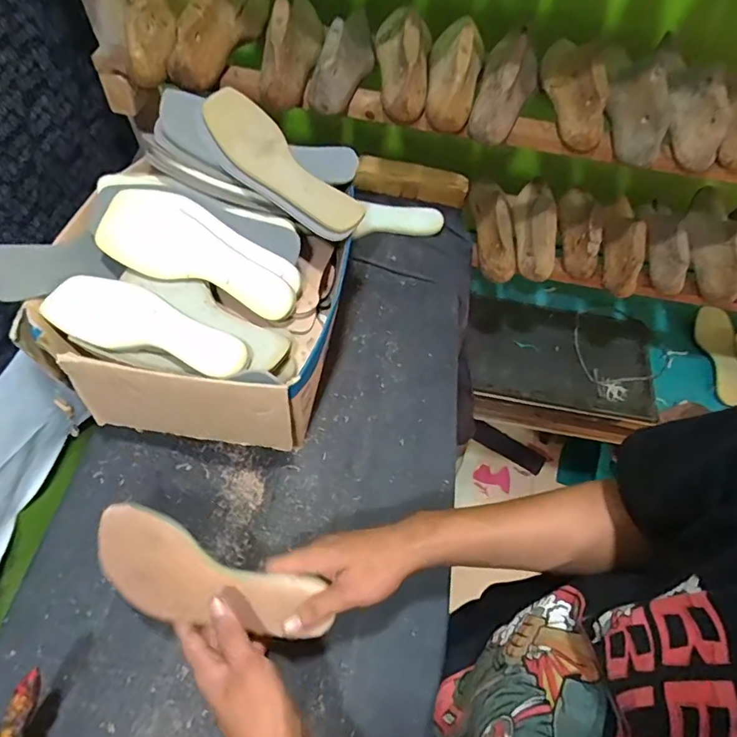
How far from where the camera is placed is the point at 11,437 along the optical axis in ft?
2.420

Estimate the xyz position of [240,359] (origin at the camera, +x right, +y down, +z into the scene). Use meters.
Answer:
(-0.135, -0.010, 0.517)

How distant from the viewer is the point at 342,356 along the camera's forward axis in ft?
2.310

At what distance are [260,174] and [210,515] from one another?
0.430m

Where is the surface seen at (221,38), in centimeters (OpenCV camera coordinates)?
(-19.6, -43.8, 64.9)

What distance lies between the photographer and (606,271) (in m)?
0.836

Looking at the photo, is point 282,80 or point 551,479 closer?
point 282,80

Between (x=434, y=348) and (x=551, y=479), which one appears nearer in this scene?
(x=434, y=348)

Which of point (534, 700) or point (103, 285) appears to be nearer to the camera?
point (534, 700)

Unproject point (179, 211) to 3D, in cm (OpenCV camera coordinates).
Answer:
(-22.7, -18.8, 58.7)

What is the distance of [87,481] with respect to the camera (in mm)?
596

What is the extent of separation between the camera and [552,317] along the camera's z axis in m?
1.160

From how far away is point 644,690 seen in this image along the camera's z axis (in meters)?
0.240

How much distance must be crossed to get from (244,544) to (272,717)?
23.6cm

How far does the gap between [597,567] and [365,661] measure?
0.263 m

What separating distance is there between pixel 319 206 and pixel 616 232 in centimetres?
66.2

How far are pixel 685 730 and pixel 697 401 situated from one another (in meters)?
0.995

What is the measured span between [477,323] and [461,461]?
644mm

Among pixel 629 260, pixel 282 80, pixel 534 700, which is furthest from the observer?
pixel 629 260

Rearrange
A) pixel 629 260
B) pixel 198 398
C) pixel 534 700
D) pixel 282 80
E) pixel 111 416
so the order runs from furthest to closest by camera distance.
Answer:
pixel 629 260, pixel 282 80, pixel 111 416, pixel 198 398, pixel 534 700

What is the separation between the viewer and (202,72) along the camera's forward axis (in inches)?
24.92

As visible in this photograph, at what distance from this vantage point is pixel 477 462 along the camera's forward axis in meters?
1.592

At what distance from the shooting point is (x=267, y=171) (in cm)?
60.1
